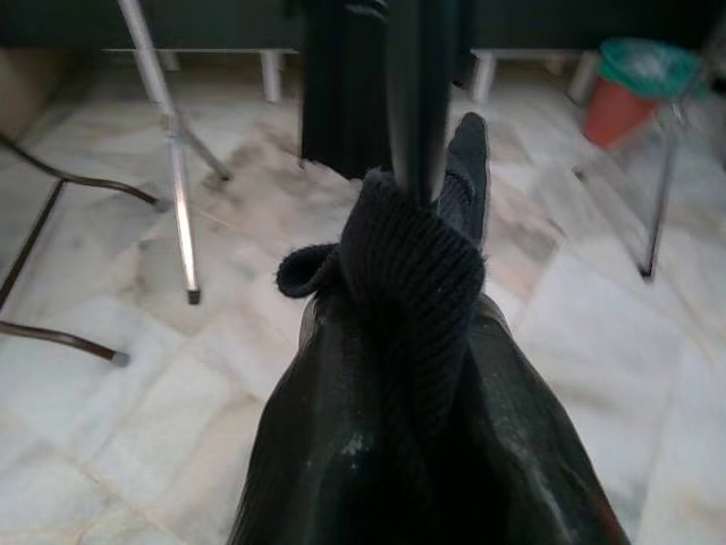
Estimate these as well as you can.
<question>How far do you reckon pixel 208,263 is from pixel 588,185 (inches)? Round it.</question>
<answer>~42 in</answer>
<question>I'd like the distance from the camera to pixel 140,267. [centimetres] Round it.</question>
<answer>It's roughly 101 cm from the lens.</answer>
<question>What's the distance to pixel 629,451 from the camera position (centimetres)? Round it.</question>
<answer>Roughly 82 cm.</answer>
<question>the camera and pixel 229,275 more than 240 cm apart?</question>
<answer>No</answer>
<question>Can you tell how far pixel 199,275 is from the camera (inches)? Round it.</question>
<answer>Looks like 40 in.</answer>
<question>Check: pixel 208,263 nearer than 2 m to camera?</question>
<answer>Yes</answer>
